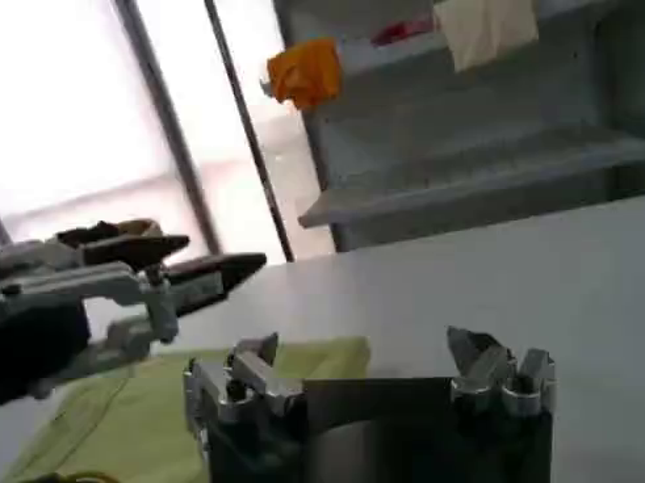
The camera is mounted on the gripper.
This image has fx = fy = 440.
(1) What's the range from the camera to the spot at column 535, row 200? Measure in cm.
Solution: Roughly 137.2 centimetres.
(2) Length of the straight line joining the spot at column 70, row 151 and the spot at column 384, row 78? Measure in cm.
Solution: About 159.8 centimetres, straight-line.
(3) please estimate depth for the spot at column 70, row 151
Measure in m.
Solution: The depth is 2.161 metres.
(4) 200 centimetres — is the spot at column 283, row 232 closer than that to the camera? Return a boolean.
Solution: true
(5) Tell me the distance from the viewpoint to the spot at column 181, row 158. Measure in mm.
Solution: Close to 1962 millimetres.
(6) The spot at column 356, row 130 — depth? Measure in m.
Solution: Around 1.480 metres.
